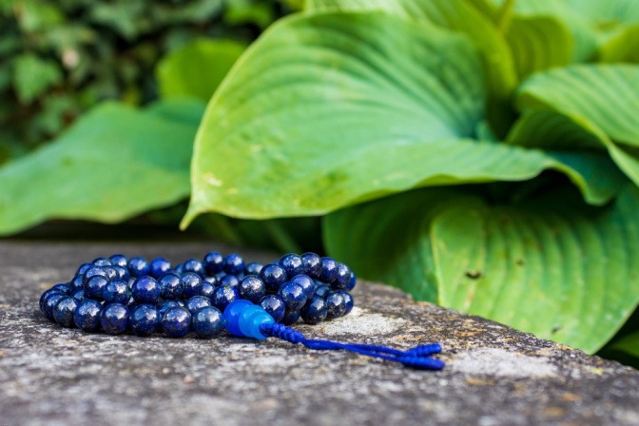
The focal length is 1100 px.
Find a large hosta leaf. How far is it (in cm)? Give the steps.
Pixel: (346, 119)
Edge pixels: (198, 139), (577, 173)
Apparent size = √((577 − 198)² + (173 − 139)²) = 381 px
Real size ≈ 15.5 cm
Distance = focal length × real size / apparent size = 1100 × 15.5 / 381 = 44.8 cm
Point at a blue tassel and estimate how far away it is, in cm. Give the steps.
Pixel: (267, 327)
Edge pixels: (223, 314), (442, 365)
Apparent size = √((442 − 223)² + (365 − 314)²) = 225 px
Real size ≈ 6.0 cm
Distance = focal length × real size / apparent size = 1100 × 6.0 / 225 = 29.3 cm
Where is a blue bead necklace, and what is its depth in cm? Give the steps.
Pixel: (217, 300)
Edge pixels: (46, 291), (439, 345)
Apparent size = √((439 − 46)² + (345 − 291)²) = 397 px
Real size ≈ 11.4 cm
Distance = focal length × real size / apparent size = 1100 × 11.4 / 397 = 31.6 cm
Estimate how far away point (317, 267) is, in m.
0.333
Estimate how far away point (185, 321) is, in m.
0.303
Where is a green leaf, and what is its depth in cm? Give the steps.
Pixel: (197, 67)
Edge pixels: (160, 87), (243, 45)
Apparent size = √((243 − 160)² + (87 − 45)²) = 93 px
Real size ≈ 5.8 cm
Distance = focal length × real size / apparent size = 1100 × 5.8 / 93 = 68.6 cm
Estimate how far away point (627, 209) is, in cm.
43.2
